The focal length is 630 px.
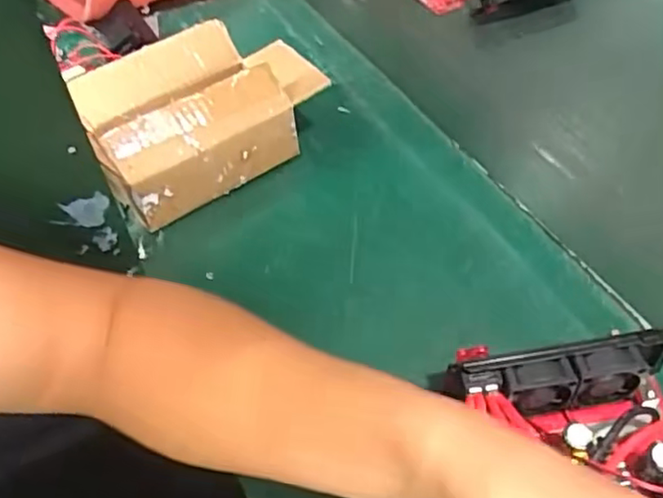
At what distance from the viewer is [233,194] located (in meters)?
0.534

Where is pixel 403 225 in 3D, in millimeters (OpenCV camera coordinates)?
(57, -18, 494)

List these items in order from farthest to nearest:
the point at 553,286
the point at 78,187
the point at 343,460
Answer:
the point at 553,286
the point at 78,187
the point at 343,460

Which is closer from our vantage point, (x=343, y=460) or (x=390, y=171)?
(x=343, y=460)

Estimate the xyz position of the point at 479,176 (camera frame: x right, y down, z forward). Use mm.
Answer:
(123, -60, 517)

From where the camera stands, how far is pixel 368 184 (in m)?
0.522

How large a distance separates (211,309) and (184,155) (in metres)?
0.182

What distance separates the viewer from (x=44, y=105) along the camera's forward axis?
343 mm

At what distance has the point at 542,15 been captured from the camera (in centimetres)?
71.4

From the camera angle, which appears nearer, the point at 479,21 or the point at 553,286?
the point at 553,286

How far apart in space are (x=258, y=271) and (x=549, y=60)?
417mm

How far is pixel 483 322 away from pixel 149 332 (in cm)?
23.3

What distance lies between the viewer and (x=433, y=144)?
21.00 inches

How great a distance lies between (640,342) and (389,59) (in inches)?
20.04

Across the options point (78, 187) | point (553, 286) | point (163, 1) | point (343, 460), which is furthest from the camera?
point (163, 1)

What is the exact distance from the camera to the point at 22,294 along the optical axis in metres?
0.312

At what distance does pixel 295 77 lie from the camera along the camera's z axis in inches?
20.63

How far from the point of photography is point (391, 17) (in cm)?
75.8

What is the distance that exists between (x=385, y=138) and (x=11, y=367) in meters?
0.359

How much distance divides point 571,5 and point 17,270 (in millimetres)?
644

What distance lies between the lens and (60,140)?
14.36 inches

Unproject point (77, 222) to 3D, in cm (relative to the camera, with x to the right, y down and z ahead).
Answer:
(-16.1, -1.7, 40.8)

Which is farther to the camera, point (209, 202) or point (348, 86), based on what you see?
point (348, 86)
